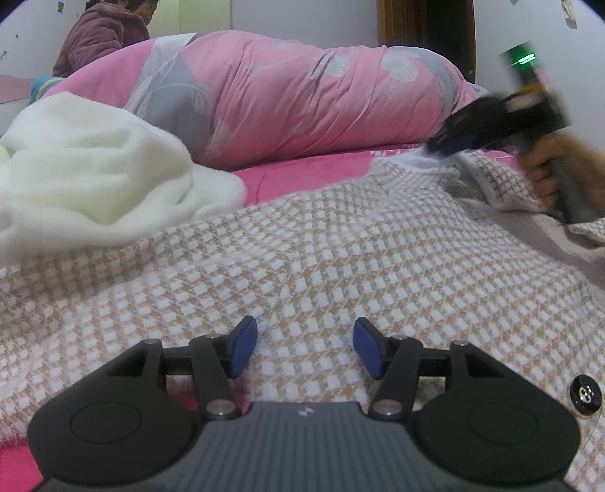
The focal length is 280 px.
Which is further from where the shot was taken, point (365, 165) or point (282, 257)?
point (365, 165)

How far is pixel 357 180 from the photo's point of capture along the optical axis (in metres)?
0.315

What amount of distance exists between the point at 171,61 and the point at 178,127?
131 mm

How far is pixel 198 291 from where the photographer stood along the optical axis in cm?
17.5

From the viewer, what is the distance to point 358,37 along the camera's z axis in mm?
1740

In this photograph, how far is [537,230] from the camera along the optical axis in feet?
0.775

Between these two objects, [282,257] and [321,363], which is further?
[282,257]

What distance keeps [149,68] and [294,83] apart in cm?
25.1

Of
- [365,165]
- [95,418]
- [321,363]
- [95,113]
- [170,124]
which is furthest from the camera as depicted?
[365,165]

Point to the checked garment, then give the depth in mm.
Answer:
(340, 242), 215 mm

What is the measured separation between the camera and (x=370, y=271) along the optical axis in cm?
19.0

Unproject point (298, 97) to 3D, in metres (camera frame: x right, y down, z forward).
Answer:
(-0.009, -0.268, 0.415)

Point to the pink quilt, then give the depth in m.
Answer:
[303,102], 0.423 m

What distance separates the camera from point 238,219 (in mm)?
256

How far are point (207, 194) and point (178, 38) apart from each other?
0.357 meters

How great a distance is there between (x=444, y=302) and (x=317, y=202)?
14.9 cm

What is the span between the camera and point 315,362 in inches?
5.26

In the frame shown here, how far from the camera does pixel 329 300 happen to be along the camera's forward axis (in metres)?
0.170

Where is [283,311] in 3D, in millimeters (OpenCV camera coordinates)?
(-12, 31, 163)
